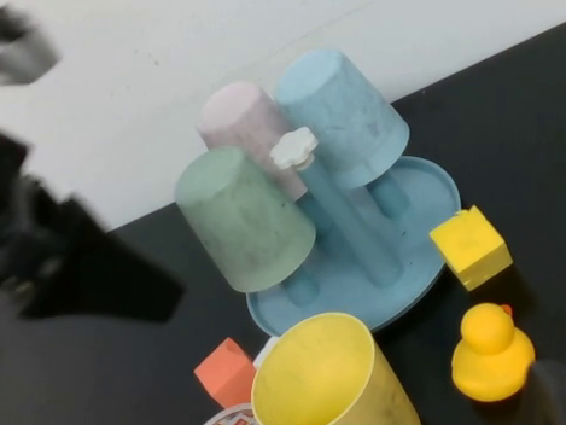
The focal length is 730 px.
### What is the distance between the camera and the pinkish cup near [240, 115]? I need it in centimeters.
I'd say 43.1cm.

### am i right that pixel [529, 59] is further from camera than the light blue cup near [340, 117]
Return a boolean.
true

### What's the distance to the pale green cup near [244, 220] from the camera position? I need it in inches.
About 15.7in.

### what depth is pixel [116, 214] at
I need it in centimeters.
Estimated at 67.9cm.

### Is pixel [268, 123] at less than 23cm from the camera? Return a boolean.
false

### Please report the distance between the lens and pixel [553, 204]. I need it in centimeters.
41.2cm, roughly.

